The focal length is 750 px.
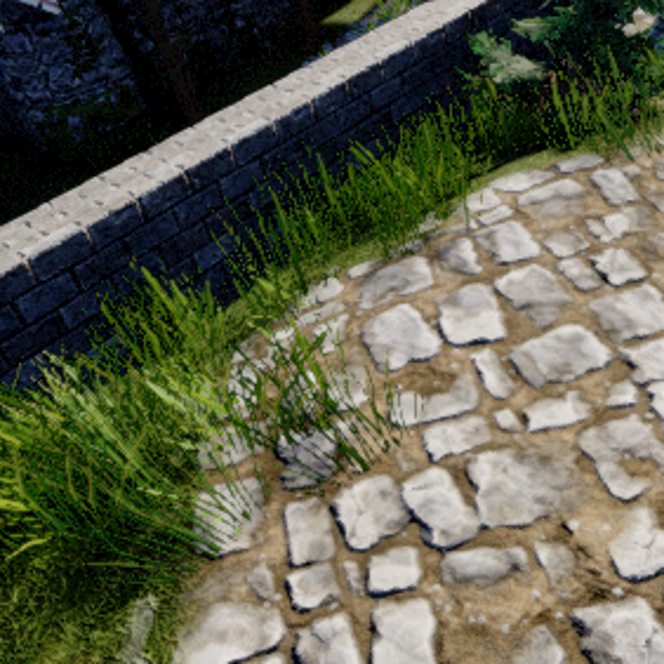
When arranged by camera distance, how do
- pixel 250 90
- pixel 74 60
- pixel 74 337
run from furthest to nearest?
pixel 250 90
pixel 74 60
pixel 74 337

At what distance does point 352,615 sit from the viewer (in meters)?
2.41

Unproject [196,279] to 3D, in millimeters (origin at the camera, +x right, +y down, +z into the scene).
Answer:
(-908, -370, 5507)

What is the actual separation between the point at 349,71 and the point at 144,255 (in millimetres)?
2123

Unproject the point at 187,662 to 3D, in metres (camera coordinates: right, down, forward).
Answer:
(-0.43, 1.04, 2.44)

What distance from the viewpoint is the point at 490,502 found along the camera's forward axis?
2.59 metres

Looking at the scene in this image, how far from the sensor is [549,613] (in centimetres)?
224

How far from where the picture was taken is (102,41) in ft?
50.8

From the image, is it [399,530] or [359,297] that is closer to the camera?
[399,530]

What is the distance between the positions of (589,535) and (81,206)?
151 inches

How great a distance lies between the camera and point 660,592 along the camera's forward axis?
7.20 feet

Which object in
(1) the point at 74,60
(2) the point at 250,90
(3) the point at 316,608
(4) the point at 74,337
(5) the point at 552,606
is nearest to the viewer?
(5) the point at 552,606

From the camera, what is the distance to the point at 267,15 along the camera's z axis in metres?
18.9

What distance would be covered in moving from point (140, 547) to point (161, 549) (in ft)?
0.28

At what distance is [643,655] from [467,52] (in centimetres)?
562

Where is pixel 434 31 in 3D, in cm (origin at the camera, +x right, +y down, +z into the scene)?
(87, -247, 617)

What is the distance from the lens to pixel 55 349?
4.99 meters

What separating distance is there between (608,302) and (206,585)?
2017 mm

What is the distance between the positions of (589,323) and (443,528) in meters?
1.19

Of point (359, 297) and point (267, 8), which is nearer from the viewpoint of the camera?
point (359, 297)

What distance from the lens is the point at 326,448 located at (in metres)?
2.97

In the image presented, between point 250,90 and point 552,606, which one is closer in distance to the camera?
point 552,606

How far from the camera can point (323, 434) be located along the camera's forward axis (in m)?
2.78
